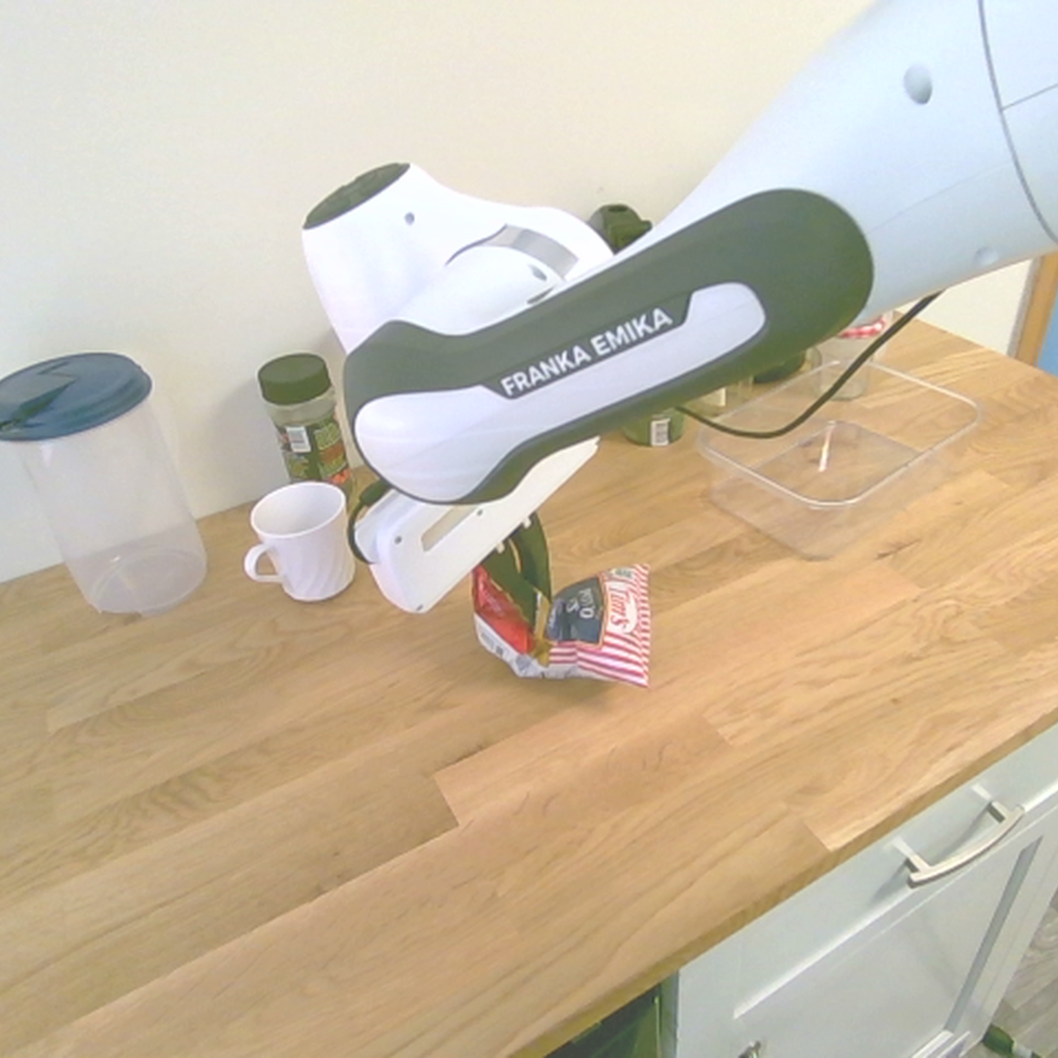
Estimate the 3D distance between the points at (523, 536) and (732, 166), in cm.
37.3
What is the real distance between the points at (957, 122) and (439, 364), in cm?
21.1
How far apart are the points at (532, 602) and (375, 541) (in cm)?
16.4
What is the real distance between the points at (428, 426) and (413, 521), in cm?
17.7
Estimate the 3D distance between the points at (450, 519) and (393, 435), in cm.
18.9
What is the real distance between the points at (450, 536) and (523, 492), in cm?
6.7
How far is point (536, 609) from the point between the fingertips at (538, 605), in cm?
1.7
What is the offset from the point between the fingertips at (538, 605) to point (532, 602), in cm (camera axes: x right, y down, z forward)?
-0.5, -0.4, -2.3
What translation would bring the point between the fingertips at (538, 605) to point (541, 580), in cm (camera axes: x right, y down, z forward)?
0.2, -2.1, -2.2
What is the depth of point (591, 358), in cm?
34.0
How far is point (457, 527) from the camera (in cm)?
58.6
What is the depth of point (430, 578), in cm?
58.4
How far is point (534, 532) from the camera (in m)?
0.653
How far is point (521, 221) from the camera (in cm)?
45.1
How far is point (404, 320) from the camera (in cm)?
40.8
